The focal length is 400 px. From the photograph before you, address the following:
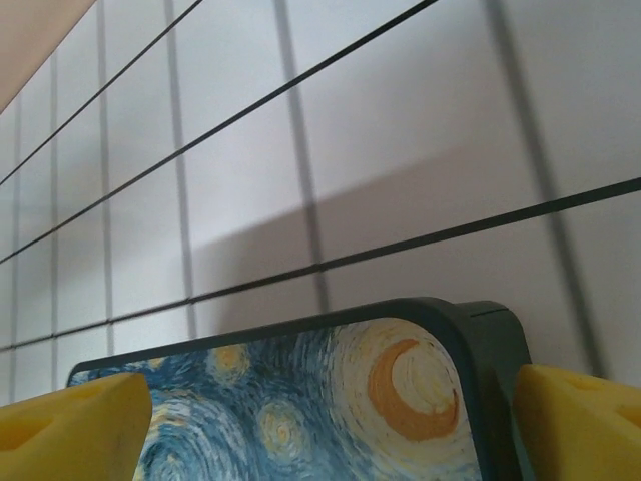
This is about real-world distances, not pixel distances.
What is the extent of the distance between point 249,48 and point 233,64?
0.015 m

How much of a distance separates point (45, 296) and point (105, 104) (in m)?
0.189

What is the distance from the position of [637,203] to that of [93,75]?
40.6cm

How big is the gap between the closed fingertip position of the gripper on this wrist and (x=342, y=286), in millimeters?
90

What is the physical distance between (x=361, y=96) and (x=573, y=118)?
0.088m

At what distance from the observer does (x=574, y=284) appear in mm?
129

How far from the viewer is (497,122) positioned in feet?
0.483

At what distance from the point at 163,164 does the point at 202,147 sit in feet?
0.143

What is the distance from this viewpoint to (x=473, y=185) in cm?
15.1

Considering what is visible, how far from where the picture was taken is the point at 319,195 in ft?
0.633

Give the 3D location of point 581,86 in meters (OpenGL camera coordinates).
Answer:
(0.088, 0.053, -0.132)

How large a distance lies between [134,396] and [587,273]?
0.447ft

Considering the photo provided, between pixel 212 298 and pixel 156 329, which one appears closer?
pixel 212 298

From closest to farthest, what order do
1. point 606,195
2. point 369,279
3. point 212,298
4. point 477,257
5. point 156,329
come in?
1. point 606,195
2. point 477,257
3. point 369,279
4. point 212,298
5. point 156,329

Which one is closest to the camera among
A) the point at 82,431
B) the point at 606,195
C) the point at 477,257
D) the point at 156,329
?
the point at 82,431

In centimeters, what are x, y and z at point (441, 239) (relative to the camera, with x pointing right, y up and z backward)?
(4.8, 0.2, -15.6)

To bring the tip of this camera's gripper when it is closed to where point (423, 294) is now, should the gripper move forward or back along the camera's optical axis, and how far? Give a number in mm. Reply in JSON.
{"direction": "forward", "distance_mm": 65}

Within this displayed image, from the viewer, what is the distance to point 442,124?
160mm

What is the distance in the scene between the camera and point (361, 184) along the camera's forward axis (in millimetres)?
180

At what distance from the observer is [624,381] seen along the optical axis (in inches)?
4.68

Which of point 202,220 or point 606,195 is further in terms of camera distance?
point 202,220

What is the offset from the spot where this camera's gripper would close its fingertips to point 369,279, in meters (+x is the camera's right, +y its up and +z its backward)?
(0.019, 0.019, -0.080)

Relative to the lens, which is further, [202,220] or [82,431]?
[202,220]

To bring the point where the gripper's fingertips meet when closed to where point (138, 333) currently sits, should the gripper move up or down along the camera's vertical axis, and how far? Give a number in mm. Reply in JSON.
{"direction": "down", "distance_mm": 27}

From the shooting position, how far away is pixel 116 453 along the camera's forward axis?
0.081 meters

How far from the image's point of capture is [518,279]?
0.454 feet

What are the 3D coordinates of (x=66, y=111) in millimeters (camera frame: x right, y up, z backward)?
(-248, 130, -383)
